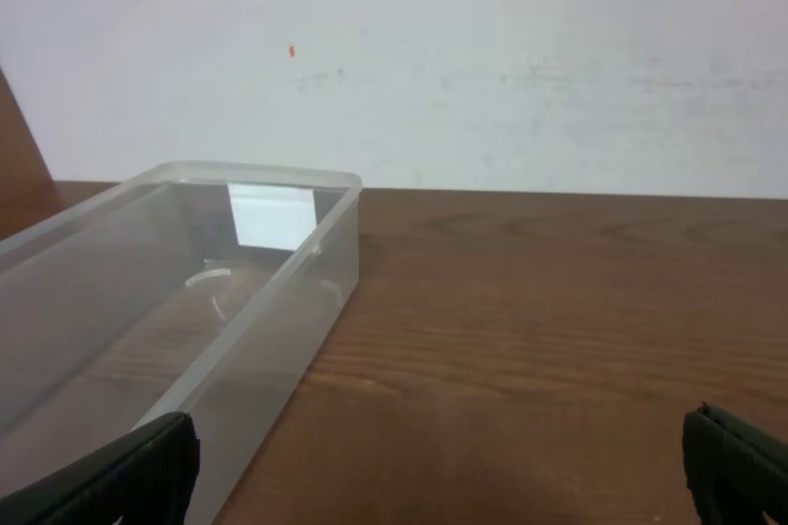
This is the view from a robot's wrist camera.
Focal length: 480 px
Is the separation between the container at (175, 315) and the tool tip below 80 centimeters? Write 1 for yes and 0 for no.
1
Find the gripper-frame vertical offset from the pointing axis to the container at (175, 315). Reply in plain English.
The gripper's vertical error to the container at (175, 315), expressed in its own frame, is 13.6 centimeters down.
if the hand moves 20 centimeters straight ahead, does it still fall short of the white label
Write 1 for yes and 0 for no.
1
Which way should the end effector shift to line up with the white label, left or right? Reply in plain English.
With respect to the fingers, the white label is located on the left.
